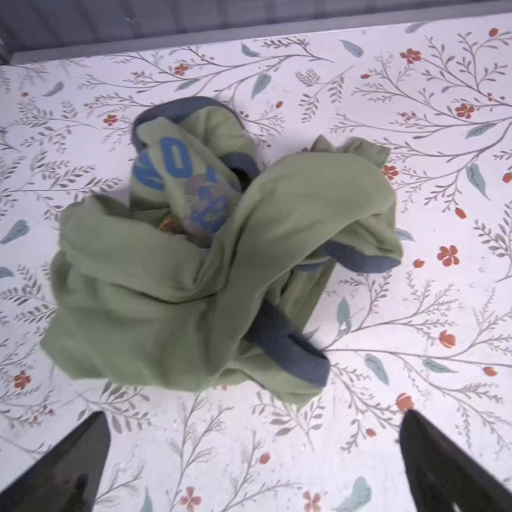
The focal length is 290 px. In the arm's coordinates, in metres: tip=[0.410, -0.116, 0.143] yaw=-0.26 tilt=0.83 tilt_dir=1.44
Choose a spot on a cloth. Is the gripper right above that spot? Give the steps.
Cloth: pixel (197, 279)
Going straight down, the gripper lands at: (273, 399)
Gap right in the image ≈ -0.044 m
Gap up in the image ≈ 0.070 m
Image right, in the arm's axes = (cos(yaw), sin(yaw)) = (cos(-0.26), sin(-0.26)) = (0.966, -0.257)
Image up, in the arm's axes = (-sin(yaw), cos(yaw)) = (0.257, 0.966)
Move = gap right × image right + gap up × image up = -0.044 × (0.966, -0.257) + 0.070 × (0.257, 0.966) = (-0.025, 0.079) m
New position = tip + move = (0.410, -0.116) + (-0.025, 0.079) = (0.385, -0.037) m
Distance to move = √((-0.025)² + 0.079²) = 0.083 m
Lined up (within 0.02 m)? 0.083 ≥ 0.02, so no
